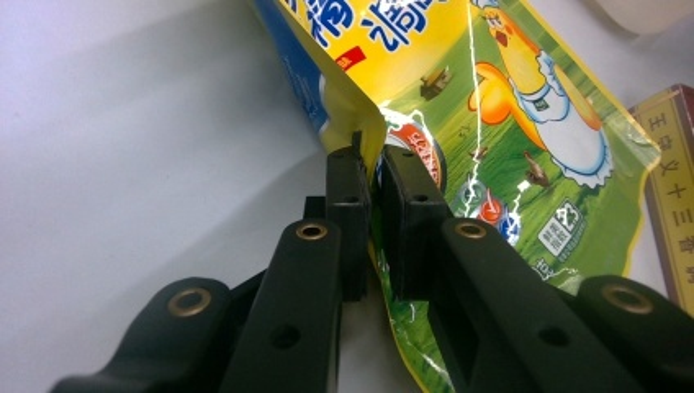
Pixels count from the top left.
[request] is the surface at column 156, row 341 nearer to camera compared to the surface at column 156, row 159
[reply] Yes
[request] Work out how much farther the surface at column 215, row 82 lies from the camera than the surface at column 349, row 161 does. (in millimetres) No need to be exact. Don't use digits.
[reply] Twenty-one millimetres
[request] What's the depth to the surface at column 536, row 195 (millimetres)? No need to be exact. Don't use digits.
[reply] One hundred millimetres
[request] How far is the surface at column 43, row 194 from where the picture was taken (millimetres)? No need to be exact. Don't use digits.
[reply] Eighty-nine millimetres
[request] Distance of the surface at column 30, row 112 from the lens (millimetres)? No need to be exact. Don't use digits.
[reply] Ninety-four millimetres
